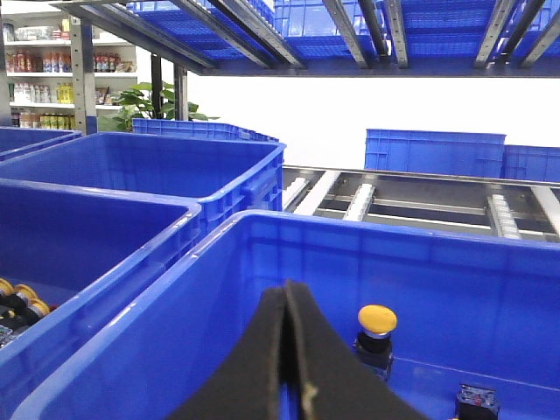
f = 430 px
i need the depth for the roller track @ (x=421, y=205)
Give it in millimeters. 1100 millimeters.
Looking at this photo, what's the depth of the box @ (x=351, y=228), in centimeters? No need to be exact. 46 centimeters.
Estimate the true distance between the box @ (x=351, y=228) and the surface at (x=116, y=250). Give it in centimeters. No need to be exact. 32 centimeters.
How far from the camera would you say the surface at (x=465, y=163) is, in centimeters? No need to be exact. 143 centimeters.
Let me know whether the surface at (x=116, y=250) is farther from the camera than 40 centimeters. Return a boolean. True
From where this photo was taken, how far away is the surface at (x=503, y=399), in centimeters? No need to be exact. 44 centimeters.
